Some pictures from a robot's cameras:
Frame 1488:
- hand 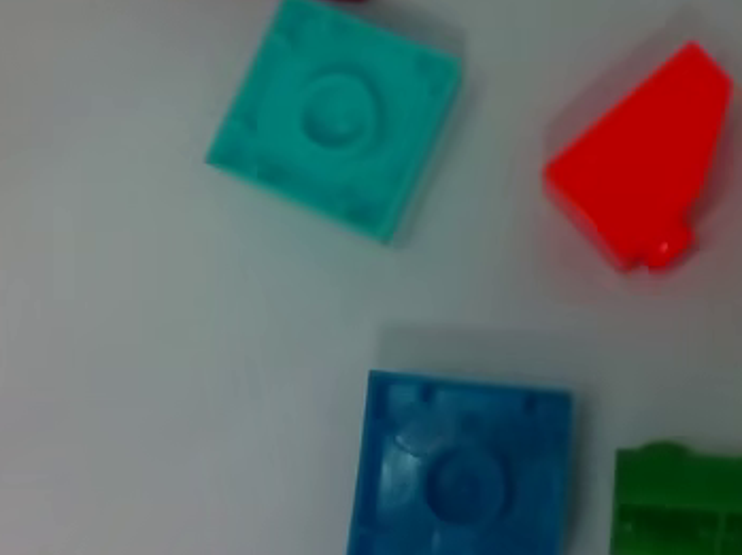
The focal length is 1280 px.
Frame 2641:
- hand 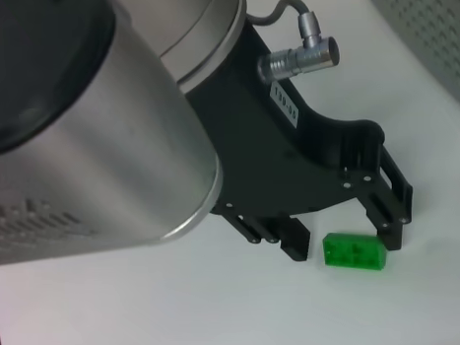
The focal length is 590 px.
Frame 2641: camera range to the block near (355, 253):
0.315 meters.
